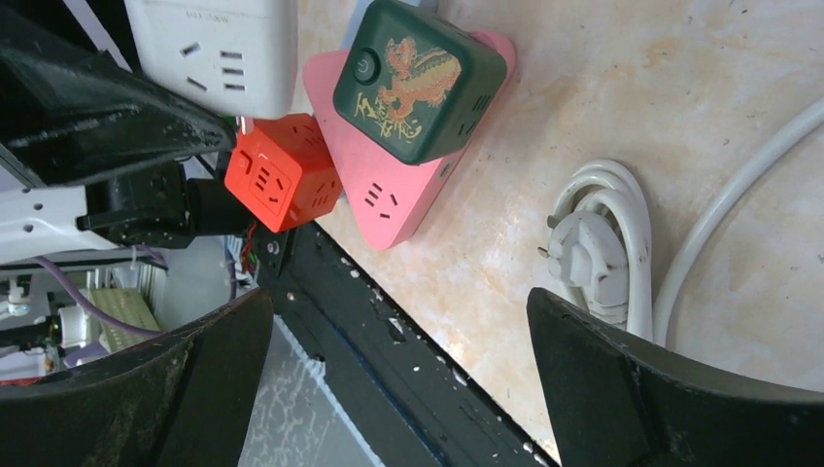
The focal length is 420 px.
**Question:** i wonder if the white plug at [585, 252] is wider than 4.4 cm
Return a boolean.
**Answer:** False

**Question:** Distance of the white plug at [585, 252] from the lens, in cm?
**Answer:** 18.0 cm

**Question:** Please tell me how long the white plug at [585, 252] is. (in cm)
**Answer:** 4.0 cm

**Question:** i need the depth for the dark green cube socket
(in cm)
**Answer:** 17.6 cm

